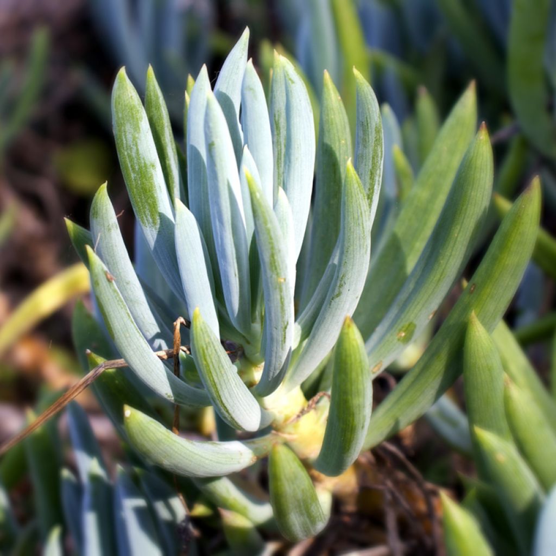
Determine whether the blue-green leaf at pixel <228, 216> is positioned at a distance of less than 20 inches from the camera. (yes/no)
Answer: Yes.
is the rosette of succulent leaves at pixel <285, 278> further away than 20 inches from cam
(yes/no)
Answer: No.
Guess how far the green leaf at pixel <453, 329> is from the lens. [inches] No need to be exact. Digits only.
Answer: 10
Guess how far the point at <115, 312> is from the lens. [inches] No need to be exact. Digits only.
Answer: 9
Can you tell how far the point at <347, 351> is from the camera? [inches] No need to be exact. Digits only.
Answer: 9
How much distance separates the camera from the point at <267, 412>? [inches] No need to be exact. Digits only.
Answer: 10
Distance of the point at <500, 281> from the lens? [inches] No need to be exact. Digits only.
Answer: 10
